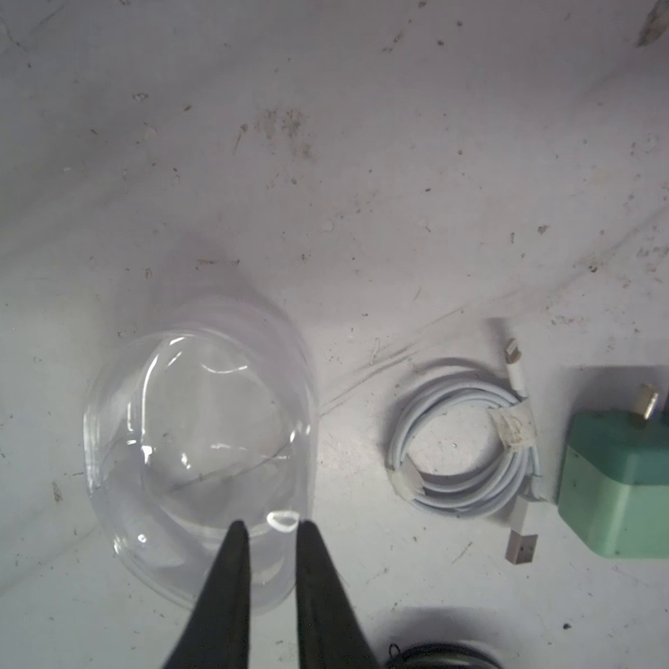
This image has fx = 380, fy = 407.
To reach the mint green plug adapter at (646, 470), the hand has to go right.
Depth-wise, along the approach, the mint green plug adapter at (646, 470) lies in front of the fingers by 0.032 m.
